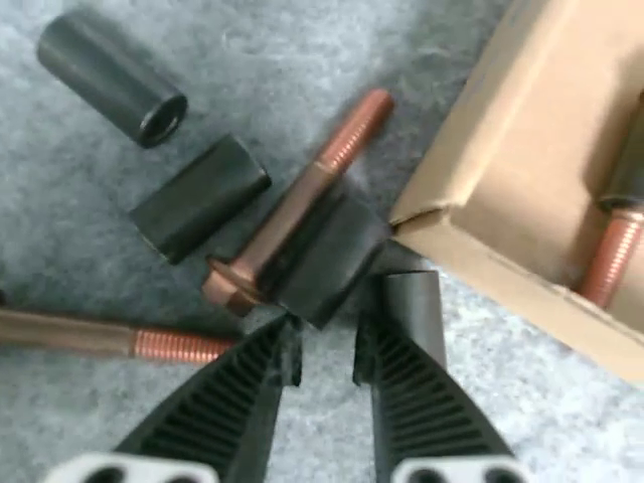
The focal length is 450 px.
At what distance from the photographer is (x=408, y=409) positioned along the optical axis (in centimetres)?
9.1

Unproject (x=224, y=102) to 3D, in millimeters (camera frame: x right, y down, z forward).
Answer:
(-32, -40, 132)

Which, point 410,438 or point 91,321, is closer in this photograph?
point 410,438

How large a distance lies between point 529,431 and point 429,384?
0.198ft

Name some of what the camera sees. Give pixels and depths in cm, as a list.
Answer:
- short black sleeve (327, 264): 11.9 cm
- brown cardboard box (523, 292): 10.6 cm

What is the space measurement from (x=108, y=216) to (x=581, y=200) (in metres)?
0.14

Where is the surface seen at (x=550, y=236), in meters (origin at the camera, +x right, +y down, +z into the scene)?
(0.066, -0.002, 0.138)

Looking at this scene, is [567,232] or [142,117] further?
[567,232]

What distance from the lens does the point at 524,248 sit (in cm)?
13.7

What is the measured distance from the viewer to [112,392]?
4.87 inches

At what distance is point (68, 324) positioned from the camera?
0.382 feet

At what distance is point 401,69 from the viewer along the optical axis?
0.14m

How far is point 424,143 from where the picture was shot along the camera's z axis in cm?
13.7

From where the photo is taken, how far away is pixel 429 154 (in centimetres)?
12.9

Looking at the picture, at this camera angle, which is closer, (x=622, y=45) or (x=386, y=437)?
(x=386, y=437)

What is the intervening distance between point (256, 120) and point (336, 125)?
0.93 inches

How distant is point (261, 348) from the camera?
107mm
